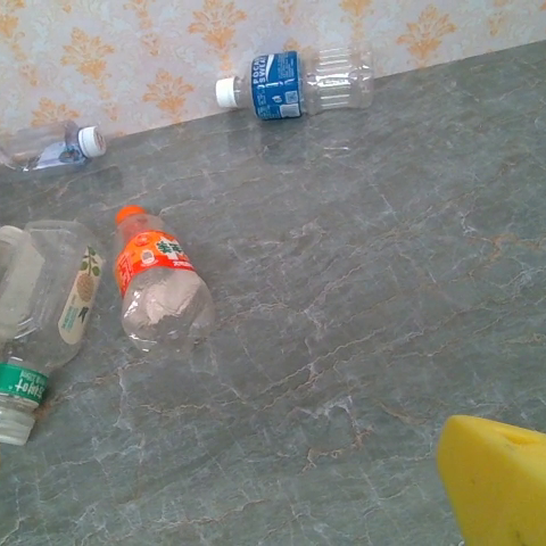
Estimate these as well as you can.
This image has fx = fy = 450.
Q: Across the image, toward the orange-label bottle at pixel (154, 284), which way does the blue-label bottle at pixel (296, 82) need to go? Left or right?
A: Left.
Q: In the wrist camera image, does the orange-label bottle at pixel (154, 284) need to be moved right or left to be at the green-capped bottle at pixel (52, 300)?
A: Left.
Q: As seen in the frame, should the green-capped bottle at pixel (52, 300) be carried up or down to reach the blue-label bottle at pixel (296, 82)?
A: Up.
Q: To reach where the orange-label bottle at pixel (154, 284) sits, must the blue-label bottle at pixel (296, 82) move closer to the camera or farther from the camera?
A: Closer.
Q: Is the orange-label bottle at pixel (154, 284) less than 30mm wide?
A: No.
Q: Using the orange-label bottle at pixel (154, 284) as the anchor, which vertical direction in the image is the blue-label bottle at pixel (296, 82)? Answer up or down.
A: Up.
